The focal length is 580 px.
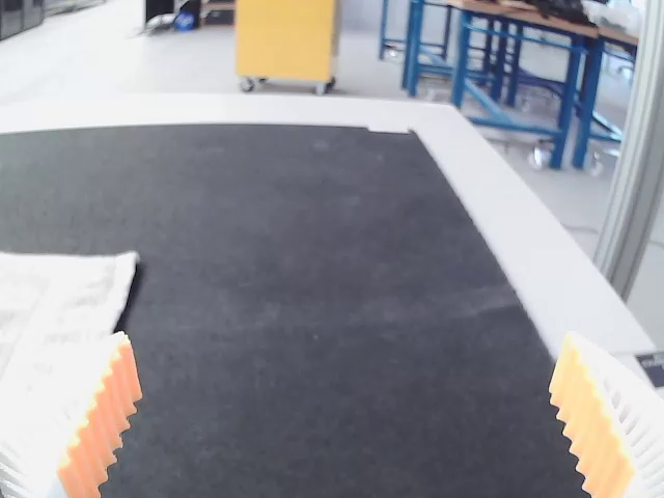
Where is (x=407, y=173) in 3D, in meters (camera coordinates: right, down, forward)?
(0.087, -0.114, 0.736)

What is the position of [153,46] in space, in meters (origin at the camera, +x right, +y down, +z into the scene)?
(-1.793, -2.067, 4.862)

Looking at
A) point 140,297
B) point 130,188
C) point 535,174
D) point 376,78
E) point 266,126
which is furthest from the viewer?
point 376,78

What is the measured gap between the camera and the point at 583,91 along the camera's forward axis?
10.148 feet

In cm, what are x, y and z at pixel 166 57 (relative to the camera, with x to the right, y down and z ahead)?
(-148.1, -174.2, 440.1)

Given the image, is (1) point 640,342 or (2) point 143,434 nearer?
(2) point 143,434

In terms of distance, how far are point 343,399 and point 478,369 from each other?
0.352ft

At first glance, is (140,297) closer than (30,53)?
Yes

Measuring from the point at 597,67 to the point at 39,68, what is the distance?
4.425 m

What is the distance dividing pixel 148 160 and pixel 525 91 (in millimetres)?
4697

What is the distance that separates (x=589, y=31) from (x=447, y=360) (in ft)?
9.236

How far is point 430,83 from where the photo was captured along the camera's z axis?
4.489 metres

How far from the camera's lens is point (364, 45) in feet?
19.417

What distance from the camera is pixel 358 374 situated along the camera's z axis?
39.6cm

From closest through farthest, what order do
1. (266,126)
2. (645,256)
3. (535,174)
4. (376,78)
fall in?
(266,126) → (645,256) → (535,174) → (376,78)

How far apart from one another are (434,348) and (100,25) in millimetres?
7552

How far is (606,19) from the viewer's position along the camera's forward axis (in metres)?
2.559

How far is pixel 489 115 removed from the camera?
11.915ft

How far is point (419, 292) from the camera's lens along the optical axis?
19.46 inches

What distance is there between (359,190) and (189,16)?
18.977 ft

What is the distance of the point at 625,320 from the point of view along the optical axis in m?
0.504

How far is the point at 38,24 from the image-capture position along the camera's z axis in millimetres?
6801

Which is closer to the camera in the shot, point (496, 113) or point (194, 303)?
point (194, 303)
